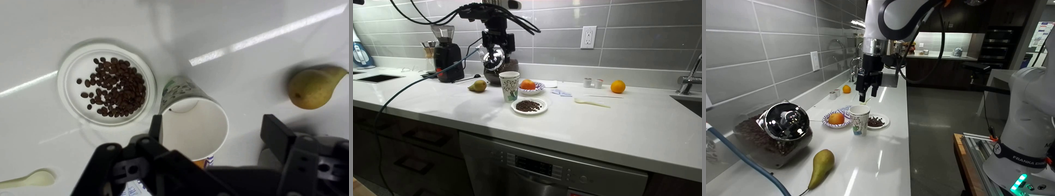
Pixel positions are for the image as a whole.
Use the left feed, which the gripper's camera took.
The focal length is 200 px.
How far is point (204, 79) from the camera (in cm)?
33.8
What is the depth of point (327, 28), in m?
0.321
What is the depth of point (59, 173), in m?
0.393
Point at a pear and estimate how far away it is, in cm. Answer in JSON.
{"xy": [313, 88], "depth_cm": 30.5}
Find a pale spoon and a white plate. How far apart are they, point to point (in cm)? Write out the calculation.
Pale spoon: pixel (40, 177), depth ≈ 38.8 cm
White plate: pixel (81, 68), depth ≈ 30.9 cm
Offset across the image ≈ 23.2 cm
Depth offset = 38.8 − 30.9 = 7.9 cm
Total distance = √(offset across the image² + depth offset²) = √(23.2² + 7.9²) = 24.5 cm
